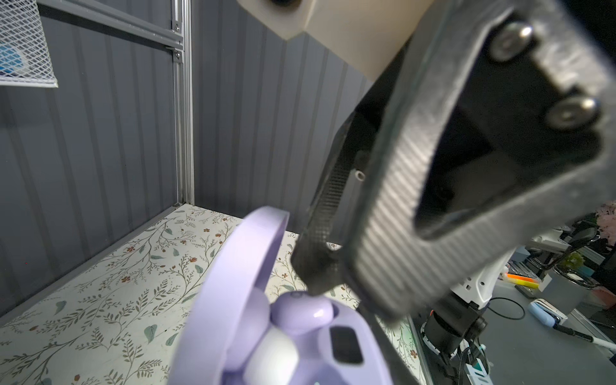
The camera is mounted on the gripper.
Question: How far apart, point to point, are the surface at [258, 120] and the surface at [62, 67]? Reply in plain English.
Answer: They're about 396 millimetres apart.

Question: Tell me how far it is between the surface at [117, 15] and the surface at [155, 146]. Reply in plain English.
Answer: About 282 millimetres apart.

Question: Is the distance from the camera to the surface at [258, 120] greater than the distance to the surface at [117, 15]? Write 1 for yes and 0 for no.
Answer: 1

